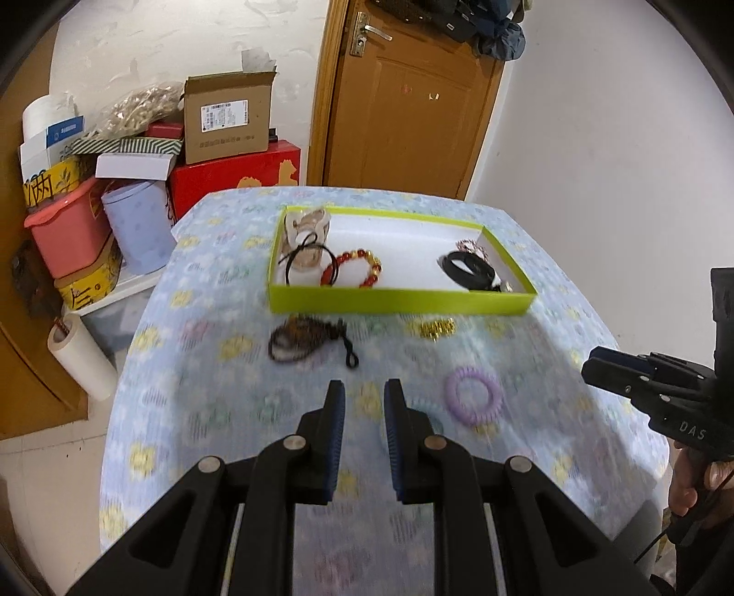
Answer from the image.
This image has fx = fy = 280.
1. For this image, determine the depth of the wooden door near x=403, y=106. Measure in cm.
Roughly 87.1 centimetres.
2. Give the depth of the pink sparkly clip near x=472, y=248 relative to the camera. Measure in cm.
Roughly 35.8 centimetres.
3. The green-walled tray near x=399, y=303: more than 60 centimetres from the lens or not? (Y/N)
N.
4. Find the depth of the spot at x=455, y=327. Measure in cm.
Roughly 26.0 centimetres.
